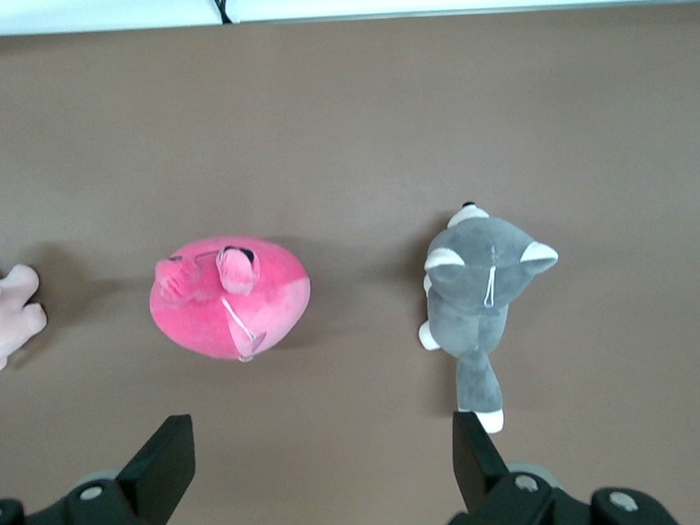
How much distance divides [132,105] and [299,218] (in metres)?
0.279

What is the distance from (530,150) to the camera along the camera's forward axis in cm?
61.1

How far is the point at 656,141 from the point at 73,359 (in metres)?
0.883

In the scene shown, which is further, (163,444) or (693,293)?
(693,293)

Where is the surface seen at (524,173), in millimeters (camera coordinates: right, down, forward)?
(245, -125, 613)

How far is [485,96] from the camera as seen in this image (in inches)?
23.90

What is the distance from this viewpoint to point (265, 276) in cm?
48.7

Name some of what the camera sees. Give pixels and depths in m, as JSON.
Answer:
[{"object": "pale plush", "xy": [9, 316], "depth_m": 0.570}, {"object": "pink toy", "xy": [231, 297], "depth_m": 0.469}]

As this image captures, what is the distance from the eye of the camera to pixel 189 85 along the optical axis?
23.78 inches

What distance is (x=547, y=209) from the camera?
61.6cm

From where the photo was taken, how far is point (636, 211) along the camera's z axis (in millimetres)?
617

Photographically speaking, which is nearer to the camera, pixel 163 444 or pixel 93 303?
pixel 163 444

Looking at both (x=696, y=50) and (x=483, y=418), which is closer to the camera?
(x=483, y=418)

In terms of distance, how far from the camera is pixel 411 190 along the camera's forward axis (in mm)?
614

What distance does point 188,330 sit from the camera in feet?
1.634

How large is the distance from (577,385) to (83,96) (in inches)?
31.87

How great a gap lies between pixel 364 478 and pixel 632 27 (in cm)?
74.3

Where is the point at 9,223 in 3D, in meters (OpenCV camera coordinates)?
(-0.477, -0.055, 0.613)
